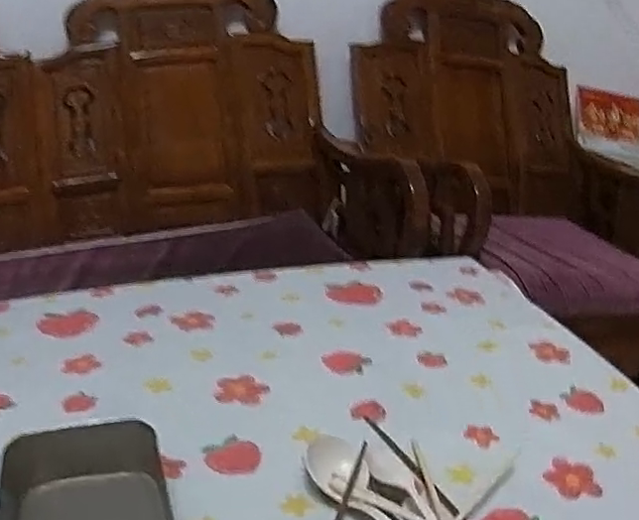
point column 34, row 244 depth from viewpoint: 137.2 cm
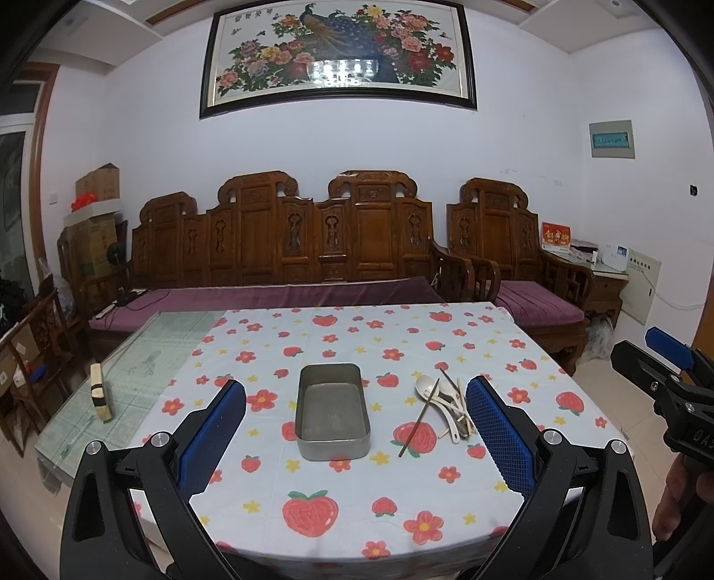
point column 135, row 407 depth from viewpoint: 45.4 cm
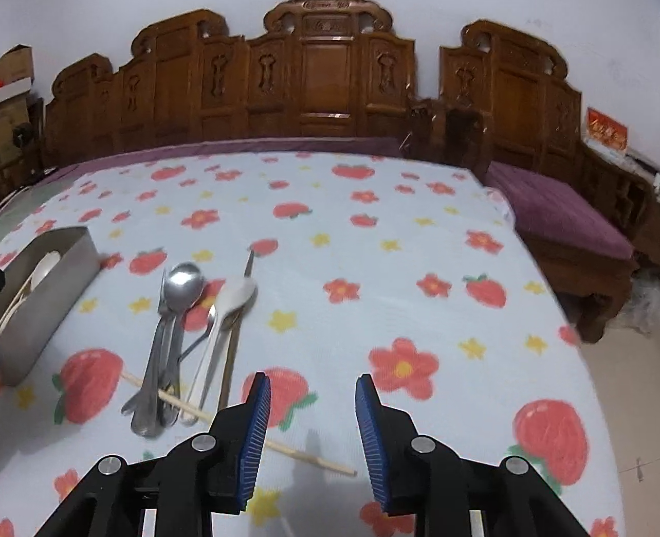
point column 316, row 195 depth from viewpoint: 47.2 cm
